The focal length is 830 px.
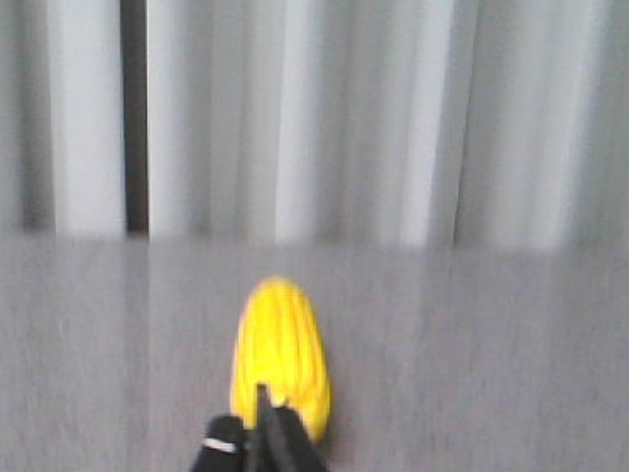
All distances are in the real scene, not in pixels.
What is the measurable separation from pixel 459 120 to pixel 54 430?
44.2 centimetres

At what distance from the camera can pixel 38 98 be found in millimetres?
718

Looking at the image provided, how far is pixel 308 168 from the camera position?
2.329 feet

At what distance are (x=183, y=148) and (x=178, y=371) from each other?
0.276 meters

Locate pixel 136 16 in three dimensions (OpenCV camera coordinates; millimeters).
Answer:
(-150, -185, 693)

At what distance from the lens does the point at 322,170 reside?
0.716 metres

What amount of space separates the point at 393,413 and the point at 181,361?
0.432 feet

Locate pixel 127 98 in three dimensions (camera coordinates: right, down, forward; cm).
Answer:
(-16.3, -11.9, 71.6)

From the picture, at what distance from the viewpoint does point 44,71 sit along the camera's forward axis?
2.314ft

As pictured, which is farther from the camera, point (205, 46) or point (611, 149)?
point (611, 149)

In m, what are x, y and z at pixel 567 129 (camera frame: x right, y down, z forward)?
(0.211, -0.089, 0.725)

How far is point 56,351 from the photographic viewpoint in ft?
1.639

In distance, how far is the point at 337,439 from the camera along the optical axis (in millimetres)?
426

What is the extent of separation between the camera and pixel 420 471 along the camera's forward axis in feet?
1.321

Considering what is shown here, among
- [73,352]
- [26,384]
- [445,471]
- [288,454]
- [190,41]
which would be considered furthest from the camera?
[190,41]

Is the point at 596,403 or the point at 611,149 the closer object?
the point at 596,403

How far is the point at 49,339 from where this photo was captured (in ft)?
1.689

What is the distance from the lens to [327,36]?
68.1cm

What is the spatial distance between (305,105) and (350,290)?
0.530ft

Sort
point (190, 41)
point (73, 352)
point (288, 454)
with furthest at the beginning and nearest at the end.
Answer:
point (190, 41), point (73, 352), point (288, 454)

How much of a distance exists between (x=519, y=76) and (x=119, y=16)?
34.0 centimetres

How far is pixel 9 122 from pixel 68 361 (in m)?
0.316

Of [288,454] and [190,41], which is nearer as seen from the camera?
[288,454]
